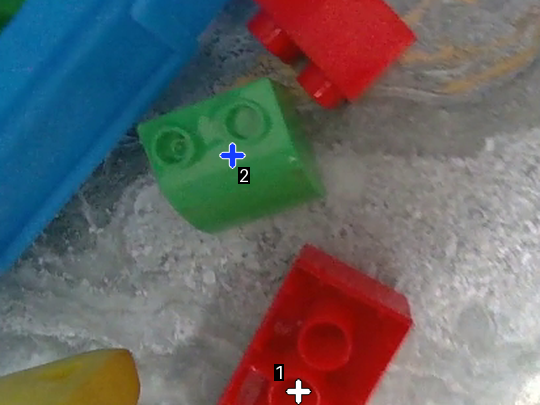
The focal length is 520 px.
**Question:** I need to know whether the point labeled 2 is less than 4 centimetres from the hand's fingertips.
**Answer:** No

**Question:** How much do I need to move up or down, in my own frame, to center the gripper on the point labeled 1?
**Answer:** Down 3 centimetres

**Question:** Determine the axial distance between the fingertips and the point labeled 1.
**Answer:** 2 centimetres

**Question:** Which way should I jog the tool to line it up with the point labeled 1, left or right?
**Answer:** Left

